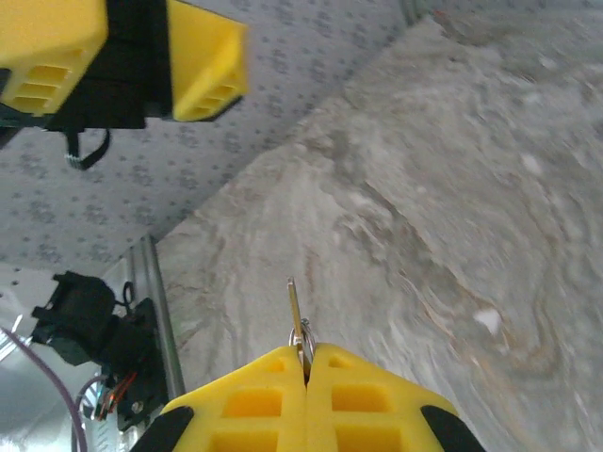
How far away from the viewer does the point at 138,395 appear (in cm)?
44.8

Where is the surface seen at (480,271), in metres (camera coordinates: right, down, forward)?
(0.161, 0.041, 0.332)

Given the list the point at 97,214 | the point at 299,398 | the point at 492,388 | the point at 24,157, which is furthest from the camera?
the point at 97,214

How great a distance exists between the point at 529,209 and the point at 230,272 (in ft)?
1.231

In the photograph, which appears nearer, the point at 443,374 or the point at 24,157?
the point at 443,374

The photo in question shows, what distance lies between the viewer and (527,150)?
0.389 m

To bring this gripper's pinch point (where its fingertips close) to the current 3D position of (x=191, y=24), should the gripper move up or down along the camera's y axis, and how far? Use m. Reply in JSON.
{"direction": "up", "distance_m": 0.128}

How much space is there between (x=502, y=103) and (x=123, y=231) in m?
0.696

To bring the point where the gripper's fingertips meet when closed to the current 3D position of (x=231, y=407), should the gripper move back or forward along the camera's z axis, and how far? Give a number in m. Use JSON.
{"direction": "back", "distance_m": 0.024}

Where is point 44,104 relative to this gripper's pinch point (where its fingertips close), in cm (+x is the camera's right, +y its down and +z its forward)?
(-10.2, -8.3, 4.9)

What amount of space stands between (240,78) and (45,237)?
698 mm

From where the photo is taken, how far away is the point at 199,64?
0.550 ft

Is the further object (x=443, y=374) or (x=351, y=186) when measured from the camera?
(x=351, y=186)

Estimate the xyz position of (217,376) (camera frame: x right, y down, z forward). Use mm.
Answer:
(-97, 170, 416)

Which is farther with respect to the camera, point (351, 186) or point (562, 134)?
point (351, 186)

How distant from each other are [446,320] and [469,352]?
1.34 inches

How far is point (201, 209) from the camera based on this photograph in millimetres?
702

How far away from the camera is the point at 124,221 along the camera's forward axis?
734 mm

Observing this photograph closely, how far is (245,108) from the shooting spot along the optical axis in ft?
2.404

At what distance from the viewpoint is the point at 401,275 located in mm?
374

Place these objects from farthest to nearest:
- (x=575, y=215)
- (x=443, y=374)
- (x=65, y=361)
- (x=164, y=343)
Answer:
1. (x=164, y=343)
2. (x=65, y=361)
3. (x=575, y=215)
4. (x=443, y=374)

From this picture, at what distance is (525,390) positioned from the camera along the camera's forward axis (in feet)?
0.846

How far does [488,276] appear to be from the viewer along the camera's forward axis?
0.324m

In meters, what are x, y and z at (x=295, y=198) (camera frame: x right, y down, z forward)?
(-0.011, -0.043, 0.559)

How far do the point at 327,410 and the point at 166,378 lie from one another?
45.4 centimetres

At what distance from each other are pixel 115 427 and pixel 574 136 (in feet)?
2.014

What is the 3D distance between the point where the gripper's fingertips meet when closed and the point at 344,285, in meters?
0.314
